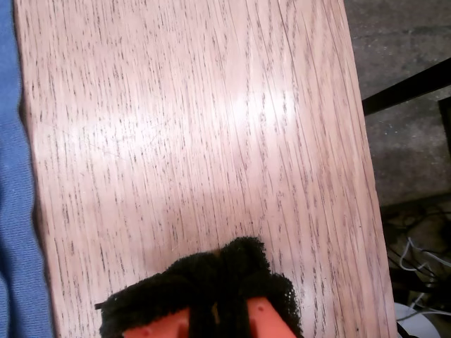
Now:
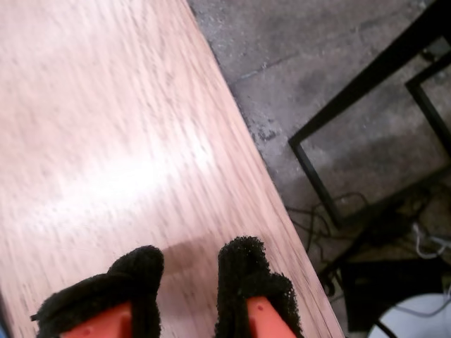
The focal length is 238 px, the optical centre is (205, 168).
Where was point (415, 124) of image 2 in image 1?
[434, 144]
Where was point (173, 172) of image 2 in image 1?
[268, 112]
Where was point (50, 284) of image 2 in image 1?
[102, 203]
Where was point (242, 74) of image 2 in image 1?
hidden
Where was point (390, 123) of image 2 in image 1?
[411, 136]
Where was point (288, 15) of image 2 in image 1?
out of view
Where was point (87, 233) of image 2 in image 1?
[156, 157]
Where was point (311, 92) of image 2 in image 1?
hidden
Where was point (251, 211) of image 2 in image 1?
[346, 179]
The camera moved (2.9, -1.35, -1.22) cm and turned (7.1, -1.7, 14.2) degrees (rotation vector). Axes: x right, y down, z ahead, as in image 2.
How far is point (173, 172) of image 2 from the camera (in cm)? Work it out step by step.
Match in image 1: (268, 112)
Lens distortion: small
Without the rotation = (268, 112) rotated by (-7.1, 1.7, -14.2) degrees = (262, 128)
Shift in x = 262 − 173 = 89 px
Pixels from centre = 262 − 205 = 57 px
Depth = (focal length × move right − pixels from centre × move ahead) / shift = (238 × 2.9 − 57 × (-1.22)) / 89 = (690.2 − (-69.54)) / 89 = 759.74 / 89 = 8.5 cm
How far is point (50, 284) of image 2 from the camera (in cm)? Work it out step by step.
Match in image 1: (102, 203)
Lens distortion: small
Without the rotation = (102, 203) rotated by (-7.1, 1.7, -14.2) degrees = (123, 257)
Shift in x = 123 − 50 = 73 px
Pixels from centre = 123 − 205 = -82 px
Depth = (focal length × move right − pixels from centre × move ahead) / shift = (238 × 2.9 − (-82) × (-1.22)) / 73 = (690.2 − 100.04) / 73 = 590.16 / 73 = 8.1 cm
